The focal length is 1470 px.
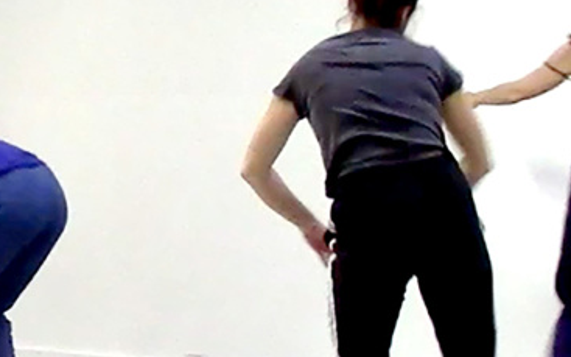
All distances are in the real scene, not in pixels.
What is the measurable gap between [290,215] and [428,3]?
2017mm

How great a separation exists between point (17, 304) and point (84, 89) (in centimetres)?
84

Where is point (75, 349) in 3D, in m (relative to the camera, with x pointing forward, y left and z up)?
(5.32, 0.76, -0.62)

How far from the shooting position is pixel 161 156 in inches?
203

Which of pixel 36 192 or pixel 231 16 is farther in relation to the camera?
pixel 231 16

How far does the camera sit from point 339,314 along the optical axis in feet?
8.86

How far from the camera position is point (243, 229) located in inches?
197

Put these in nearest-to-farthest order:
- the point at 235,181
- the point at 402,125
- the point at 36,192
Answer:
1. the point at 402,125
2. the point at 36,192
3. the point at 235,181

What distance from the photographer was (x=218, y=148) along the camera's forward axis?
199 inches

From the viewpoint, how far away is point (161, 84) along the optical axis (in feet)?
16.9

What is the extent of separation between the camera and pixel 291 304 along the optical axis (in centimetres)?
492

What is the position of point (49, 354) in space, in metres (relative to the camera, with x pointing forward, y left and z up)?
(5.36, 0.86, -0.64)

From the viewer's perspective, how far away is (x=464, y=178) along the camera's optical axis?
268cm

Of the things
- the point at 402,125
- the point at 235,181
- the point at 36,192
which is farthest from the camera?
the point at 235,181

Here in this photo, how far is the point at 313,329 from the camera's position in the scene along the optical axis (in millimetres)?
4873

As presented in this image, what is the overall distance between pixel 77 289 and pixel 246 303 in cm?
71

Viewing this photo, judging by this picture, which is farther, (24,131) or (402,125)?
(24,131)

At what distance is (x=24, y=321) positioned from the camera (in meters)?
5.44

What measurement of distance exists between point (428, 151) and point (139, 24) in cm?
275

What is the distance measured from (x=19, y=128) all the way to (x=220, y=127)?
87 centimetres

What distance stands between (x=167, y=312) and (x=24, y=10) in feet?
4.17

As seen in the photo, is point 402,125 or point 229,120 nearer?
point 402,125

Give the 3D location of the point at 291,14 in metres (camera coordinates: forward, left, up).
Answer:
(4.93, -0.02, 0.55)
